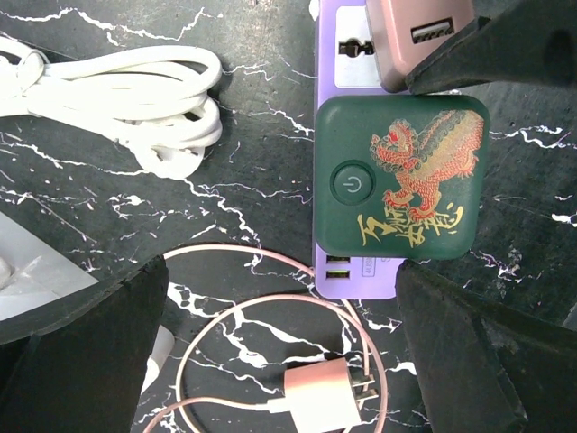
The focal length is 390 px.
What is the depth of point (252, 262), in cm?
24.3
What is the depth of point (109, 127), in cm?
17.6
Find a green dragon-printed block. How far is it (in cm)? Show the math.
Position in the image: (401, 143)
Opposite edges: (315, 175), (483, 178)
Apparent size = √((483 - 315)² + (178 - 175)²) = 168 px
Actual size ≈ 5.5 cm
Distance = focal length · actual size / apparent size = 390 · 5.5 / 168 = 12.8 cm
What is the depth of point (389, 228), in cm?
13.5
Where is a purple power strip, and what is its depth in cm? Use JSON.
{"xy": [348, 76], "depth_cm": 17.5}
